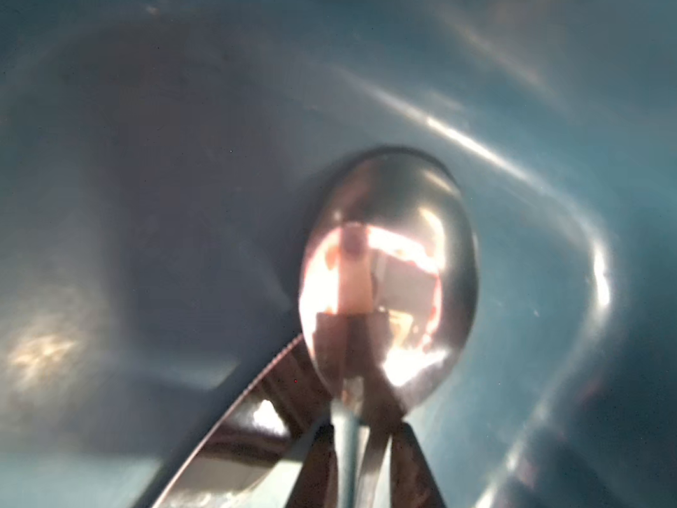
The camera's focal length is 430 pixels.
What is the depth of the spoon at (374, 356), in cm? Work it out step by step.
Real span ~ 3.1 cm
Endpoints: (307, 348), (452, 366)
Apparent span = sqrt((452 - 307)**2 + (366 - 348)**2) = 146 px
Depth = focal length * real span / apparent span = 430 * 3.1 / 146 = 9.1 cm
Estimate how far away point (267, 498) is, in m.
0.094
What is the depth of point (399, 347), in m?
0.088
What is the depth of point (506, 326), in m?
0.101
